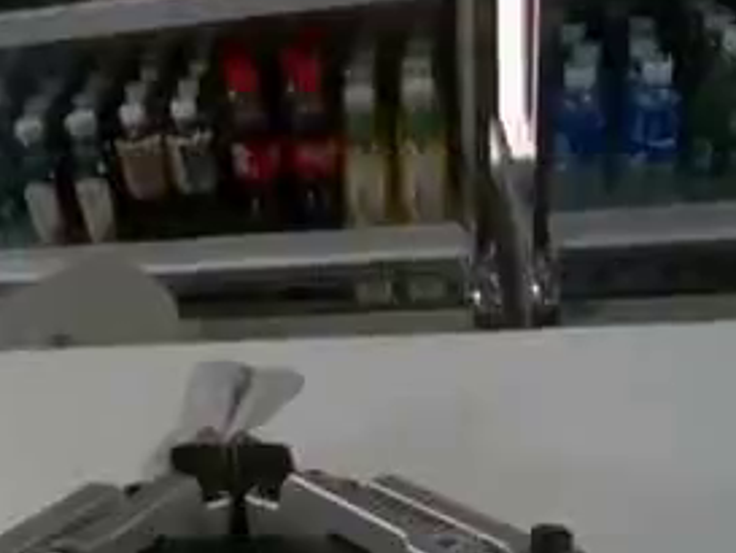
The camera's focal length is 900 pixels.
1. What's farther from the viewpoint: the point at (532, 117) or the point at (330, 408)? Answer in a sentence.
The point at (532, 117) is further.
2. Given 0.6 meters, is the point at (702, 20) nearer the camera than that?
no
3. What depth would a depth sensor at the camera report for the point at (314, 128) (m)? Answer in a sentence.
The depth is 1.098 meters.
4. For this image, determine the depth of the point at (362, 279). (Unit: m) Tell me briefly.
Somewhere near 1.147 meters.
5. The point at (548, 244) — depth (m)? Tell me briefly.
About 1.096 meters.
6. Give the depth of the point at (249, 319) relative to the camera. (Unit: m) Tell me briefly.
Roughly 1.176 meters.
